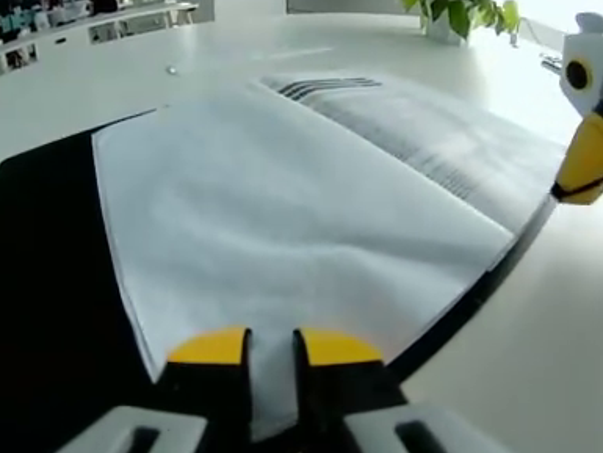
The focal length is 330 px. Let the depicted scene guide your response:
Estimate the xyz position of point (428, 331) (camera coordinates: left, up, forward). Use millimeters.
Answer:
(-55, -46, 130)

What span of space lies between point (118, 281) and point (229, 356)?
8.5cm

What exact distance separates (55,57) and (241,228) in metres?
0.918

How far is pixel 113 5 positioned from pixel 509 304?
4.675 meters

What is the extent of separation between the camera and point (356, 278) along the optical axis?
148 mm

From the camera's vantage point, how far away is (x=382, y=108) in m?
0.284

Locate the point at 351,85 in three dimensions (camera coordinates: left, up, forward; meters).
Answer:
(-0.057, 0.152, 0.333)

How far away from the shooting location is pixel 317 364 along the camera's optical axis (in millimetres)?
89

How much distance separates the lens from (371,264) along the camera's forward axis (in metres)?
0.154

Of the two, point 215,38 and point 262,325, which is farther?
point 215,38

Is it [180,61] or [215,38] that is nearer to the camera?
[180,61]

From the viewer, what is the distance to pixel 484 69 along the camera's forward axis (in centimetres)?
50.7

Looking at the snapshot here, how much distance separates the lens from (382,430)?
0.059m

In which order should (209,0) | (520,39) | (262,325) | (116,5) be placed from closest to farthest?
(262,325) → (520,39) → (209,0) → (116,5)

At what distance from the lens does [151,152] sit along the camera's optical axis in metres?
0.232

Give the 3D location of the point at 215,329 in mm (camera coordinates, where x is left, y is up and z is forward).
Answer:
(34, -43, 128)

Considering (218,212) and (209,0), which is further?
(209,0)

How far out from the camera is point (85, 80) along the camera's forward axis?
41.5cm

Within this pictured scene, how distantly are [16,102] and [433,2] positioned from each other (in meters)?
0.933

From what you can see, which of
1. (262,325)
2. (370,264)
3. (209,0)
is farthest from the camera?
(209,0)

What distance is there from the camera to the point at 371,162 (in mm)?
213

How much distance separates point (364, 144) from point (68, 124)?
0.309m

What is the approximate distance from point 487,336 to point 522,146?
196 mm
